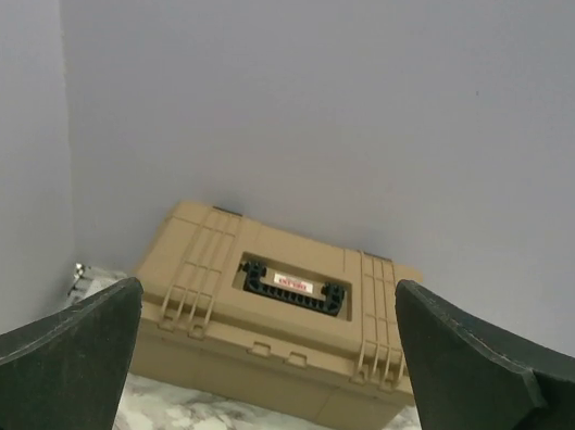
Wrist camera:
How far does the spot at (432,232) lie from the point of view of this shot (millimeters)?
Along the camera's viewing axis, the spot at (432,232) is 746 millimeters out.

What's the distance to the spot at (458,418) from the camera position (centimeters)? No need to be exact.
The camera sees the spot at (458,418) at a depth of 9 centimeters.

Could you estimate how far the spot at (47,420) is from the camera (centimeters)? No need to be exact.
The distance from the camera to the spot at (47,420) is 9 centimeters.

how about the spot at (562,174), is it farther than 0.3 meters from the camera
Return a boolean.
True

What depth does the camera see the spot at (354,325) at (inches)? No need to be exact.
The spot at (354,325) appears at a camera distance of 22 inches.

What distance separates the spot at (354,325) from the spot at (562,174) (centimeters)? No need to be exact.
A string stretched from the spot at (354,325) to the spot at (562,174) would measure 42 centimeters.

